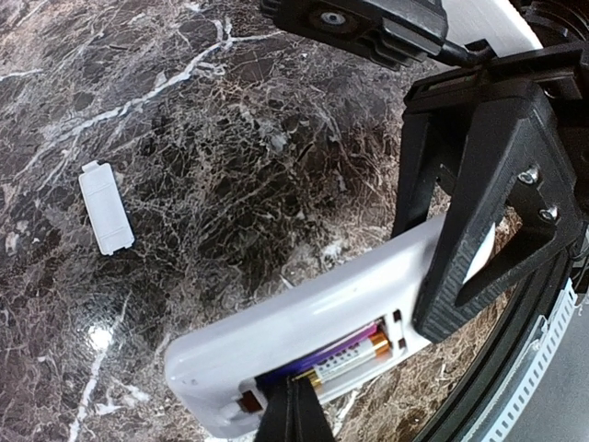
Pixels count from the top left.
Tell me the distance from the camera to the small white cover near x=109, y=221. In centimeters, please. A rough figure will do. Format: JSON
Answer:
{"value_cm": 18}
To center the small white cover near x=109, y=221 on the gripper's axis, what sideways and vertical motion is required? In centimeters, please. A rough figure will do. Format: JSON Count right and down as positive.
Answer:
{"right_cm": -11, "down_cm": -2}
